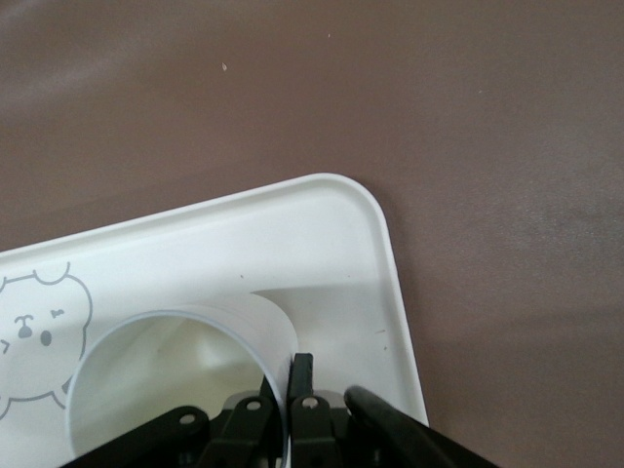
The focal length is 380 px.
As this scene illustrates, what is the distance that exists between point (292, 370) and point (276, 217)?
89 millimetres

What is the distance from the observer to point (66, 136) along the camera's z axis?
0.246 m

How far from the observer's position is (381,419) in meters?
0.106

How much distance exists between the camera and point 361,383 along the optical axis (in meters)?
0.193

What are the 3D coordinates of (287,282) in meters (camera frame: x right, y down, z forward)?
(-0.015, 0.025, 0.205)

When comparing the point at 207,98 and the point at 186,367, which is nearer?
the point at 186,367

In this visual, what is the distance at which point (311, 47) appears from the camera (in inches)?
8.46

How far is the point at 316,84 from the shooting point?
21.3cm

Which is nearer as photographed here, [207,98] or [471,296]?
[471,296]

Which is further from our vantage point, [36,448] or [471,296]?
[36,448]

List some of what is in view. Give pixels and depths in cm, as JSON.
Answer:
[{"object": "cup", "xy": [175, 381], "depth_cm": 17.6}]

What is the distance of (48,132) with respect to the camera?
9.81 inches

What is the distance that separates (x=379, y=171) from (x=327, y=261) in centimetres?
5.6

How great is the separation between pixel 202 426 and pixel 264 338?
0.121 ft

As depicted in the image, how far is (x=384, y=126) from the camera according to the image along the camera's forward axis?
0.203 m

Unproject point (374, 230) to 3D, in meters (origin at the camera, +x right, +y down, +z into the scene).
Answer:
(0.031, -0.003, 0.194)

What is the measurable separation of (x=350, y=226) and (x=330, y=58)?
0.096m

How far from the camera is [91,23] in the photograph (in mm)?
248
